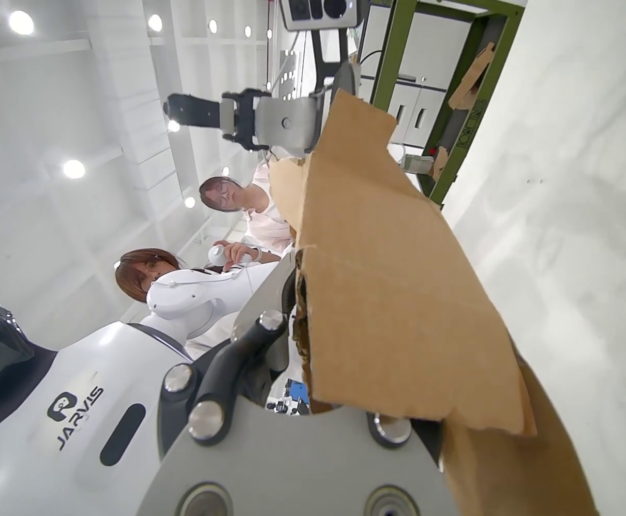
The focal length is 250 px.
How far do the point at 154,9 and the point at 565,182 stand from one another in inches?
215.91

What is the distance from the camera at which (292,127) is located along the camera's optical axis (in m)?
0.202

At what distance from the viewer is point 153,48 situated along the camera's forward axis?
11.593ft

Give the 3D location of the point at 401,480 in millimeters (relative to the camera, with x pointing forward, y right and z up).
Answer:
(49, 18, -46)

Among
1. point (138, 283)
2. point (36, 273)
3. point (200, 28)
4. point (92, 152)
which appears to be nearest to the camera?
point (138, 283)

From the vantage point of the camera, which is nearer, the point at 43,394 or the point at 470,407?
the point at 470,407

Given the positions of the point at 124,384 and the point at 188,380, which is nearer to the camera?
the point at 188,380

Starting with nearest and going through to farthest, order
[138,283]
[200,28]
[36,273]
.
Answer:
[138,283], [36,273], [200,28]

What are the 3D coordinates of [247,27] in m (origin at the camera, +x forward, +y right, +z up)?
(5.115, -1.482, 5.185)

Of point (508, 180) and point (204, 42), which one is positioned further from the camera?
point (204, 42)

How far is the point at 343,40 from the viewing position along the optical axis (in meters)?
0.204

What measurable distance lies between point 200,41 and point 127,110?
6.699 feet

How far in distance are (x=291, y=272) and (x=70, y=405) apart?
36.6cm

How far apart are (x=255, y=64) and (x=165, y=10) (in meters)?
2.616

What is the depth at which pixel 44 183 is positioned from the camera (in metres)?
2.777

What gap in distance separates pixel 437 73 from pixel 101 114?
171.32 inches

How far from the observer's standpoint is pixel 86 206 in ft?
10.788

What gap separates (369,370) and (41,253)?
444.4 cm

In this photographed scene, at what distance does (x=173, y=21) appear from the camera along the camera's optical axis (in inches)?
137.57

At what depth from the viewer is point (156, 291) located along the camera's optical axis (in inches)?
18.71

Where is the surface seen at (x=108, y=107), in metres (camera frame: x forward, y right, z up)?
(3.247, -2.941, 2.152)

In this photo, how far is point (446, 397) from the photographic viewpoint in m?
0.067

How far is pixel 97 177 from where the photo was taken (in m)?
3.360
